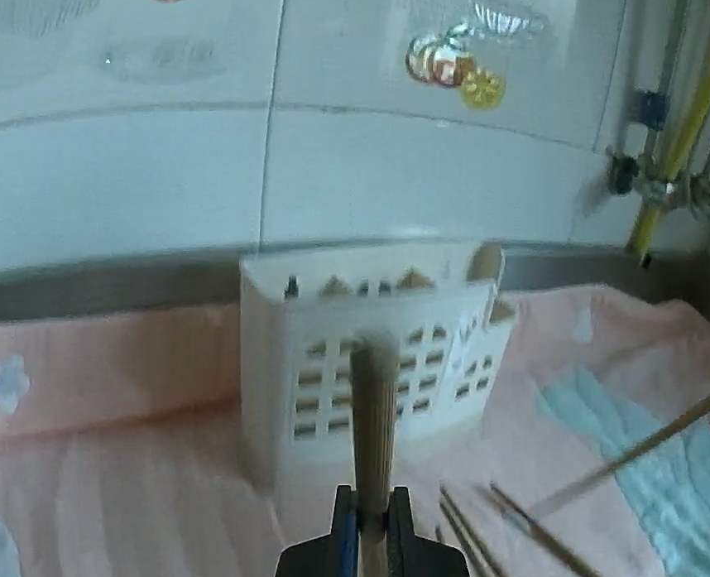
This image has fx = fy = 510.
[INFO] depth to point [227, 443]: 34.7 cm
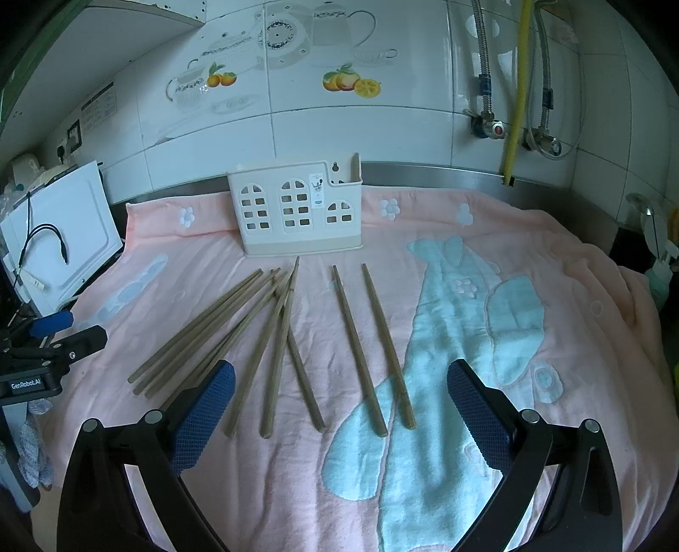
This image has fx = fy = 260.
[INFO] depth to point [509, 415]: 6.1 cm
